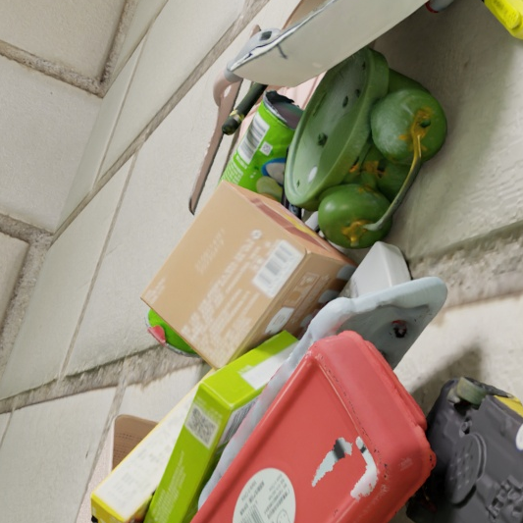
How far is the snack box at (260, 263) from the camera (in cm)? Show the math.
Edge pixels: (296, 216), (191, 348)
Real span ~ 10.8 cm
Apparent span = sqrt((296 - 191)**2 + (348 - 216)**2) = 169 px
Focal length ~ 900 px
Depth = focal length * real span / apparent span = 900 * 10.8 / 169 = 57.5 cm
